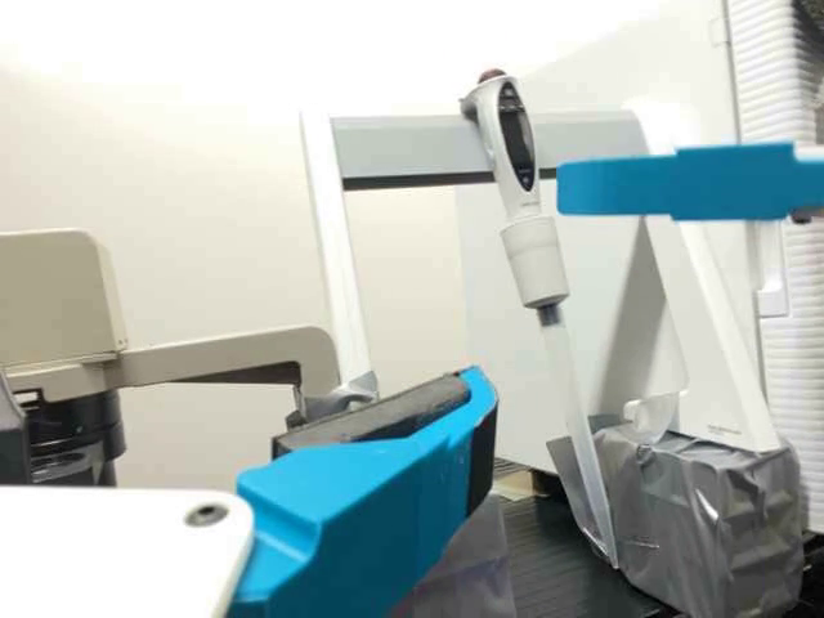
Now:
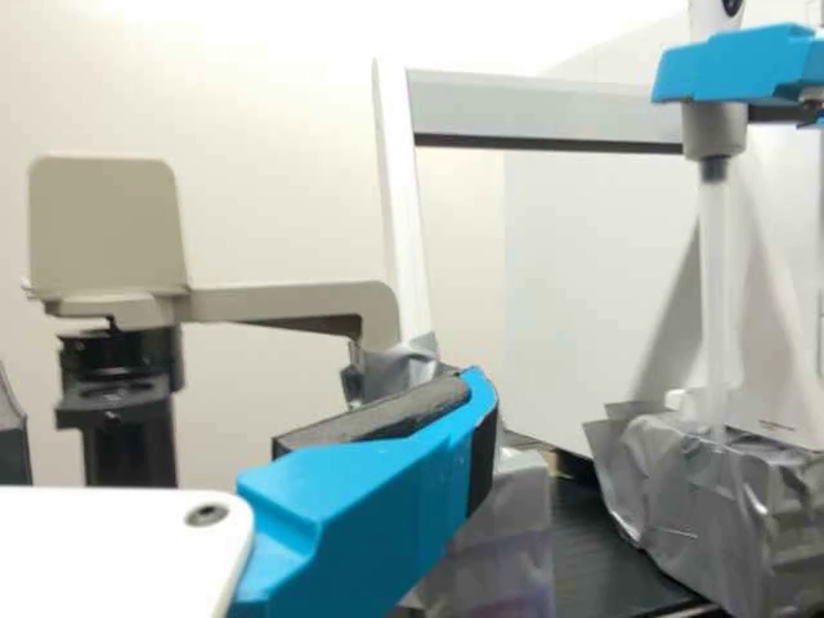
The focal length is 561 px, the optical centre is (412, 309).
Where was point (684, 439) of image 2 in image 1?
[638, 450]
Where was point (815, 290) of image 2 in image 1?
[747, 293]
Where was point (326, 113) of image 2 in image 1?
[282, 154]
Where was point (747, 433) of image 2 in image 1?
[697, 439]
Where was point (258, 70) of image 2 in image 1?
[211, 117]
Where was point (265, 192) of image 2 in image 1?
[228, 236]
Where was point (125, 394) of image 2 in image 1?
[54, 467]
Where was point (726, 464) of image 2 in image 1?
[679, 471]
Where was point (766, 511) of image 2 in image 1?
[718, 516]
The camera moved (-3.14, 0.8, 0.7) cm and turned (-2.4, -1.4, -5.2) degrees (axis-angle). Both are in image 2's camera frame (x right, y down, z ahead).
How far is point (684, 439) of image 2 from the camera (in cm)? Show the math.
Match in image 1: (638, 450)
Lens distortion: small
Without the rotation = (638, 450) rotated by (2.4, 1.4, 5.2) degrees = (639, 447)
Parallax in x = 639 - 684 = -45 px
Pixels from centre = 639 - 412 = 227 px
Depth = (focal length * move right - pixels from centre * move ahead) / parallax = (561 * (-3.14) - 227 * 0.7) / (-45) = (-1761.54 - 158.9) / (-45) = -1920.44 / (-45) = 42.7 cm
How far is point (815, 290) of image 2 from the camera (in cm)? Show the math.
Match in image 1: (747, 293)
Lens distortion: small
Without the rotation = (747, 293) rotated by (2.4, 1.4, 5.2) degrees = (767, 301)
Parallax in x = 767 - 815 = -48 px
Pixels from centre = 767 - 412 = 355 px
Depth = (focal length * move right - pixels from centre * move ahead) / parallax = (561 * (-3.14) - 355 * 0.7) / (-48) = (-1761.54 - 248.5) / (-48) = -2010.04 / (-48) = 41.9 cm
